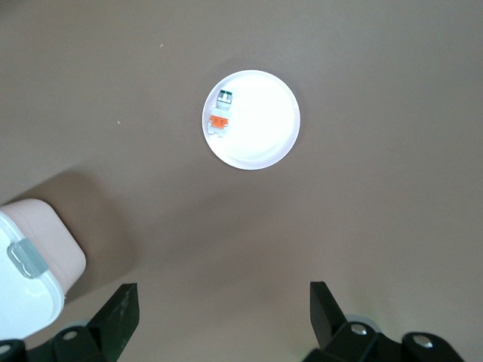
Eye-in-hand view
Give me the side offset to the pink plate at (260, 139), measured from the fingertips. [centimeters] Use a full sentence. To be in line with the pink plate at (260, 139), the fingertips should slide 4.9cm right.
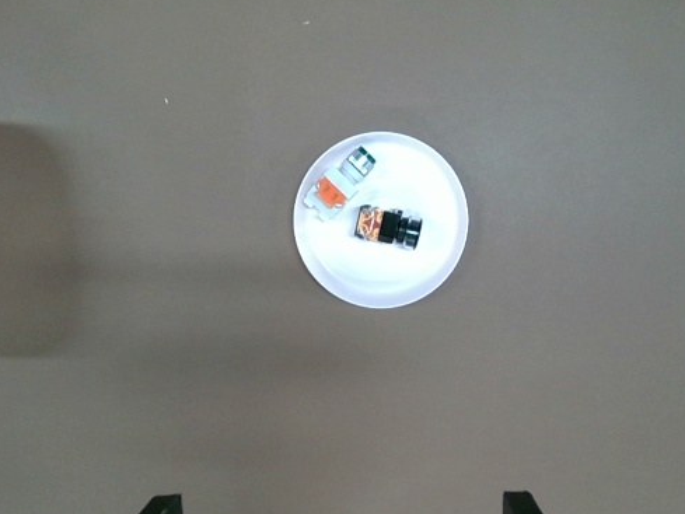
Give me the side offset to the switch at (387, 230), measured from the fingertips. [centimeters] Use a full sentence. To be in line with the switch at (387, 230), the fingertips should slide 2.4cm right.
